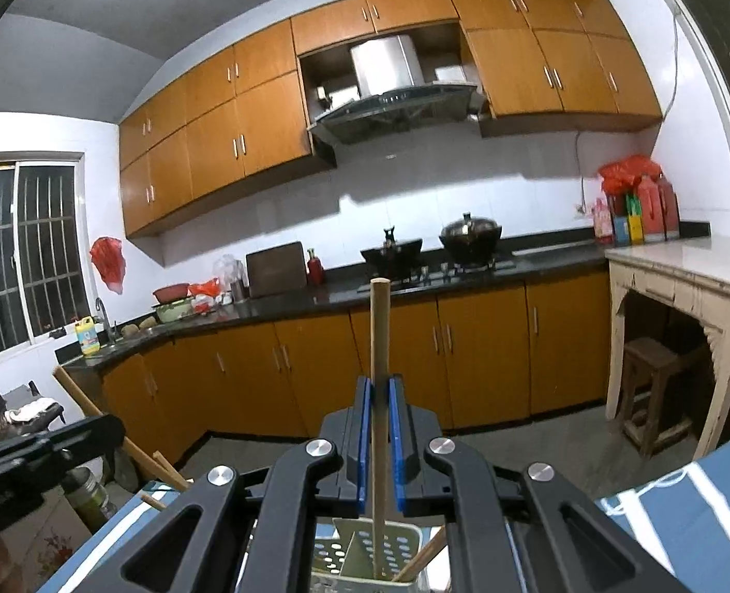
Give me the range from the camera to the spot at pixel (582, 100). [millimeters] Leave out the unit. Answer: 1118
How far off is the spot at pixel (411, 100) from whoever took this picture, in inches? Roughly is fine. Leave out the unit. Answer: 51
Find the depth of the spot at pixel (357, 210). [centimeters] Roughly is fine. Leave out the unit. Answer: 188
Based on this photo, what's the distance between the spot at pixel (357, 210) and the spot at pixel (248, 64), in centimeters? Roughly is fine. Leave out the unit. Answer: 118
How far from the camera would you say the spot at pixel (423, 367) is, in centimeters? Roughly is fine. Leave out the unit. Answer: 138
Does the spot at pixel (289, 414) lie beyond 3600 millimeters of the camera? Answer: No
